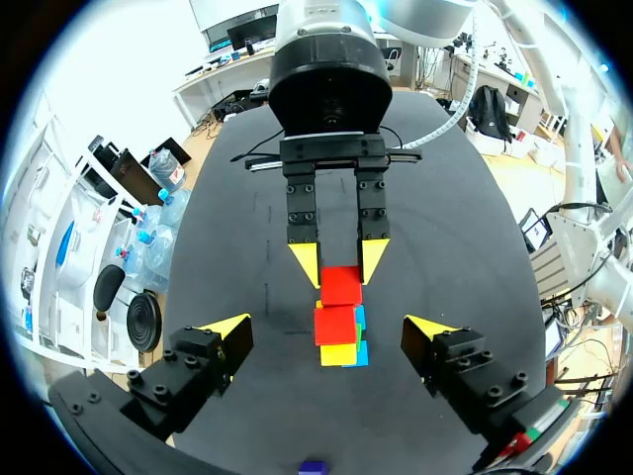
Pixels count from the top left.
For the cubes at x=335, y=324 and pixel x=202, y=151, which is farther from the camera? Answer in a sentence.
That's pixel x=202, y=151.

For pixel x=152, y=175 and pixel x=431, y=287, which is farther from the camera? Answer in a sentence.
That's pixel x=152, y=175.

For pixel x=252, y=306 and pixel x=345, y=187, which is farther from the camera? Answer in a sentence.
That's pixel x=345, y=187.

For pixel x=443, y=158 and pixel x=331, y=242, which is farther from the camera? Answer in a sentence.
That's pixel x=443, y=158.

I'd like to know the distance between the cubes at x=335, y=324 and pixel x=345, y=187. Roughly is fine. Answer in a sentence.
It comes to 0.26 metres.

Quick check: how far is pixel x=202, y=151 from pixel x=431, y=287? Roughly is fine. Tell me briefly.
Straight line: 2.37 metres.

